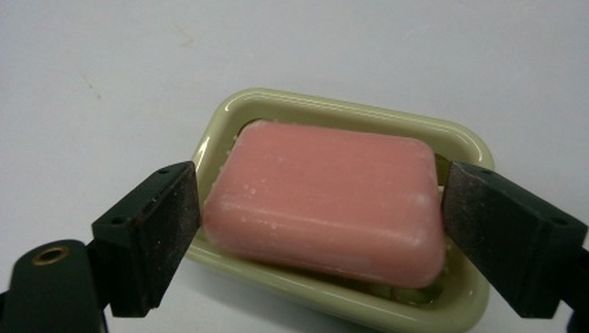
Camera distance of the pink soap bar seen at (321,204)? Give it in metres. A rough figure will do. roughly 0.10 m
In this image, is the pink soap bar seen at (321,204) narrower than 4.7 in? yes
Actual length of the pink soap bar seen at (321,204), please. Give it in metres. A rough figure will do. roughly 0.07 m
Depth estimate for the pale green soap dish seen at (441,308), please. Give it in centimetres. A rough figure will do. roughly 10 cm
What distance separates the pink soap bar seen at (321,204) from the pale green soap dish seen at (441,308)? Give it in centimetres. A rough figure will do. roughly 5 cm
